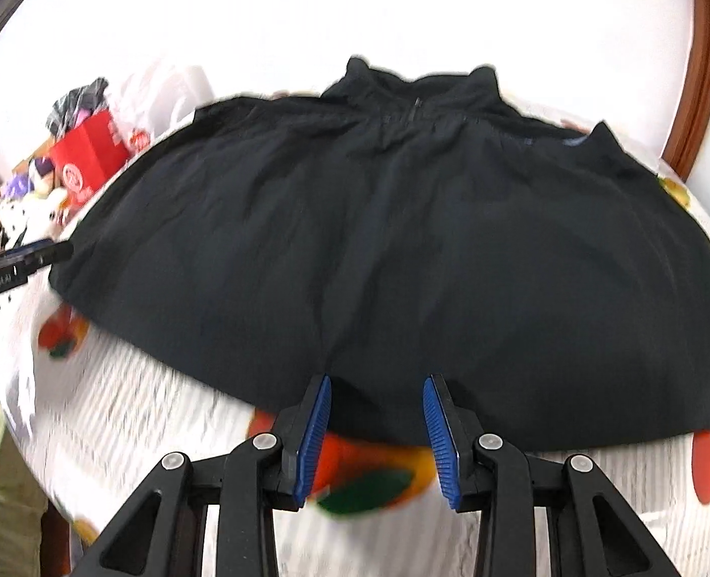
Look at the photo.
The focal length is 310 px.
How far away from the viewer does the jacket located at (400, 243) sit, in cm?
17.1 centimeters
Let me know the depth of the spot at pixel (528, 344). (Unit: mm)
131 millimeters
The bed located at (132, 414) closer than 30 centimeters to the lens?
yes
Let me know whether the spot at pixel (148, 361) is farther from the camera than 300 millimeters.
no
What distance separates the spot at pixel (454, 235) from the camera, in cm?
17.1 centimeters
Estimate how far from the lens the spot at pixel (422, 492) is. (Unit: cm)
11.6 centimeters
